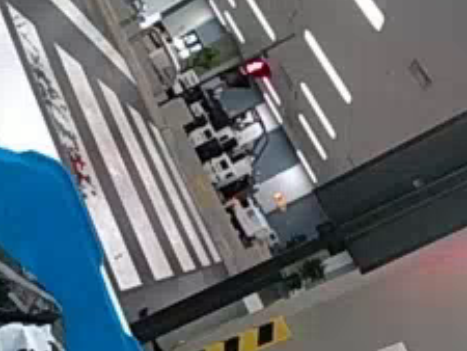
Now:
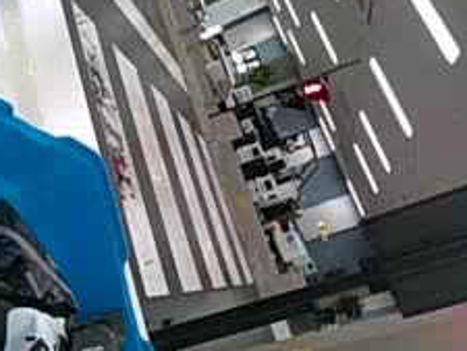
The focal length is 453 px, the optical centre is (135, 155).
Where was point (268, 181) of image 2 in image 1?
[223, 161]
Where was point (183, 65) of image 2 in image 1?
[127, 56]
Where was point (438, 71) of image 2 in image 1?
[367, 37]
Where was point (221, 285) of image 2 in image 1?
[190, 268]
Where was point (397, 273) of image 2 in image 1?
[351, 233]
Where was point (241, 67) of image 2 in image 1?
[184, 52]
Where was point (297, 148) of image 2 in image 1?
[247, 125]
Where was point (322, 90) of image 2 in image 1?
[264, 66]
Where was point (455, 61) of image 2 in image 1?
[381, 27]
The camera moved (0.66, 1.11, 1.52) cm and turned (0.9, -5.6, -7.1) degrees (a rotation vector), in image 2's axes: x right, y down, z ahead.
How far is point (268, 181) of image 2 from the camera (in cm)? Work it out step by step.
Same point in image 1: (223, 161)
Lens distortion: small
Corrected for the turn = (223, 161) rotated by (-0.9, 5.6, 7.1) degrees = (268, 182)
Parallax in y = 182 - 181 = 1 px, too small to triangulate
Depth by eye: about 937.6 cm
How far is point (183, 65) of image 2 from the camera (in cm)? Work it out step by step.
Same point in image 1: (127, 56)
Lens distortion: small
Corrected for the turn = (127, 56) rotated by (-0.9, 5.6, 7.1) degrees = (183, 66)
Parallax in y = 66 - 65 = 1 px, too small to triangulate
Depth by eye: about 751.4 cm
